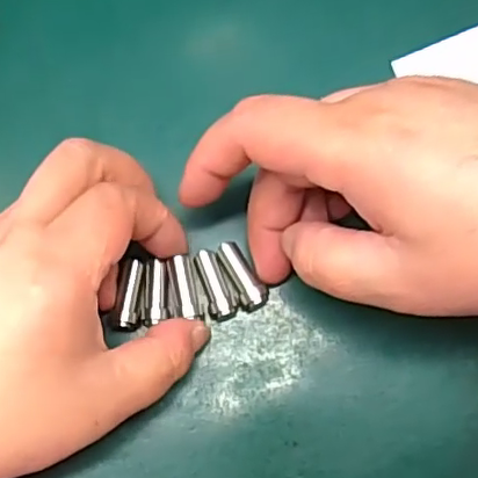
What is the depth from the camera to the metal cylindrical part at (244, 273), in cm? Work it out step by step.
Edges: (226, 242), (259, 308)
Actual size parallel to the image plane: about 2.9 cm
Size in pixels = sqrt((259 - 226)^2 + (308 - 242)^2) = 74 px
Focal length: about 660 px
Depth = focal length * actual size / size in pixels = 660 * 2.9 / 74 = 25.9 cm
